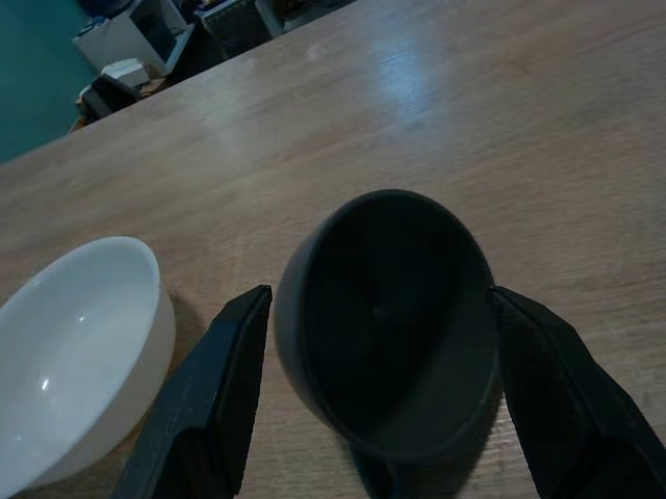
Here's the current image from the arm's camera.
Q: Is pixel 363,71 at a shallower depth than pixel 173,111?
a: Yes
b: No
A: a
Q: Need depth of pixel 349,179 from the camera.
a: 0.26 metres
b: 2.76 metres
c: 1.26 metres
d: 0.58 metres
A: a
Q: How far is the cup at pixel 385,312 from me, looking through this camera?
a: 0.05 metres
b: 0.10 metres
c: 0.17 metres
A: c
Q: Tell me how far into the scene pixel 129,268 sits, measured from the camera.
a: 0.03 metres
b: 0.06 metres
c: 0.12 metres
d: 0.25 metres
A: d
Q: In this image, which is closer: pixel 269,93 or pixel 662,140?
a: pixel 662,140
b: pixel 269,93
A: a
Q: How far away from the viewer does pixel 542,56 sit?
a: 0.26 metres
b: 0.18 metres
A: a
